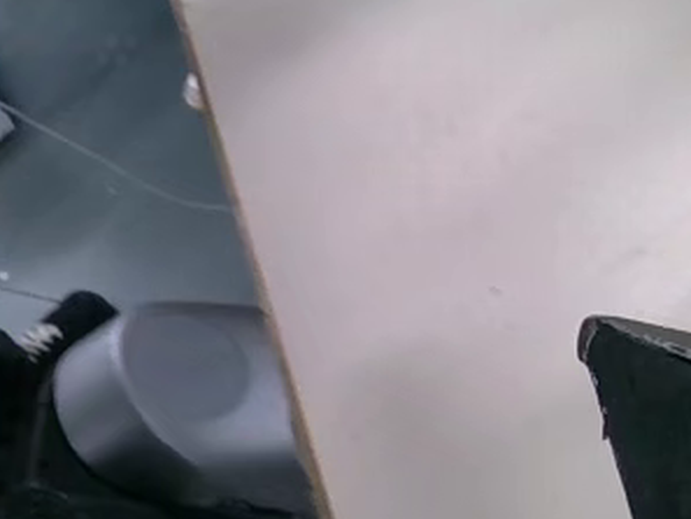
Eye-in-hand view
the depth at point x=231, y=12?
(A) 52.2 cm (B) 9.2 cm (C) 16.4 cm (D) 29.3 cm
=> (D) 29.3 cm
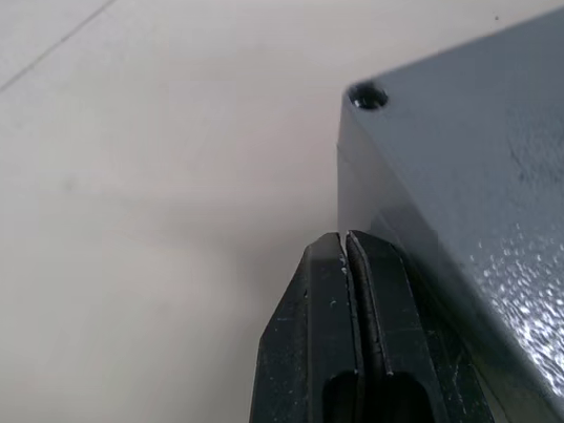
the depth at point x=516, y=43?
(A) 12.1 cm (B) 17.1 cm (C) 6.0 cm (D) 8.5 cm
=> (D) 8.5 cm
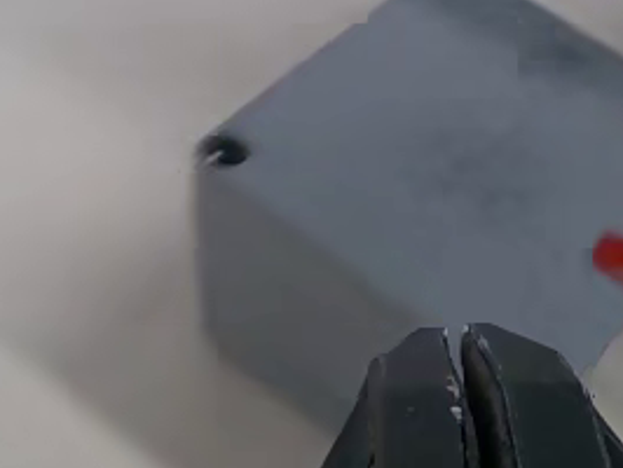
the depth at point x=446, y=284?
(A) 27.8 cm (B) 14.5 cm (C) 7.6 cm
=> (B) 14.5 cm
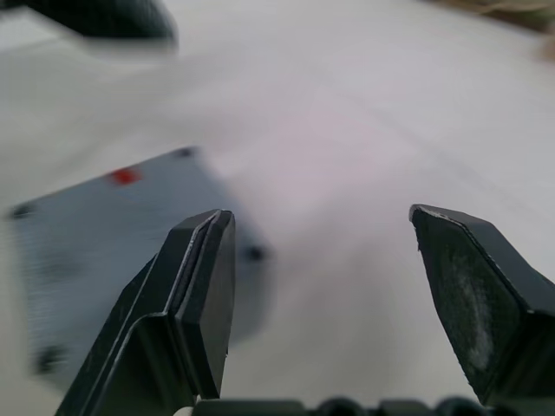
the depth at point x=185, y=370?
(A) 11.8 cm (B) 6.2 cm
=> (B) 6.2 cm
